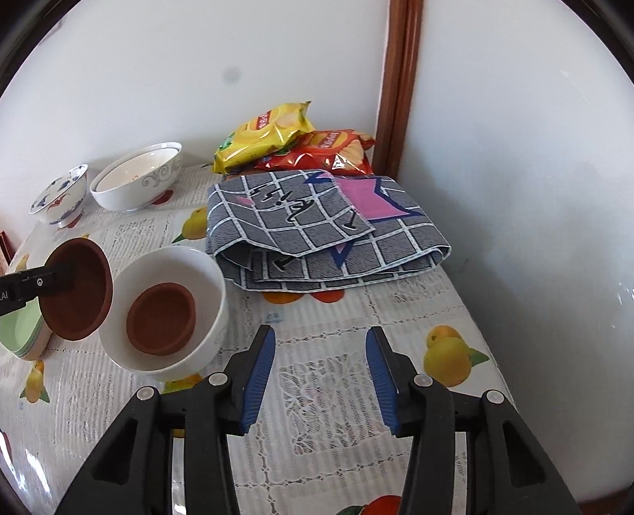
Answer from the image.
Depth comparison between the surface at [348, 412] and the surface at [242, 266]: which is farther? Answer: surface at [242, 266]
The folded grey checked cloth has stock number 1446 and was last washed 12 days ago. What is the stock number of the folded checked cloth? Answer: 1446
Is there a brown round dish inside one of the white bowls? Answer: Yes, a small brown round dish sits inside a white bowl.
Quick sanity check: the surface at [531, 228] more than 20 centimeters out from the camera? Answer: yes
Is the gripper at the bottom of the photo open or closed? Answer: The gripper is open.
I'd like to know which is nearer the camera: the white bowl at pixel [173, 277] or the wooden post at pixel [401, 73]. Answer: white bowl
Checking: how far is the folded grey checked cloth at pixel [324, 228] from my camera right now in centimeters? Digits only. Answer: 28.2
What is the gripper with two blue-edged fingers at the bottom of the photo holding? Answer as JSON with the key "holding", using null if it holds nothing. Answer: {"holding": null}
